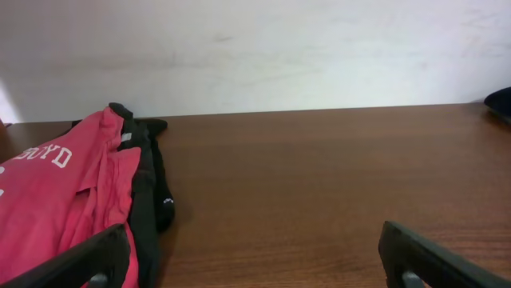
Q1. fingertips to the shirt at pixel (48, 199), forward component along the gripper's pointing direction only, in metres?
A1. Approx. 0.180 m.

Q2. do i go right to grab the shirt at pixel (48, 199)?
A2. no

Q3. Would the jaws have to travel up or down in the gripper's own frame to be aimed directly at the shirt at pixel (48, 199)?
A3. Down.

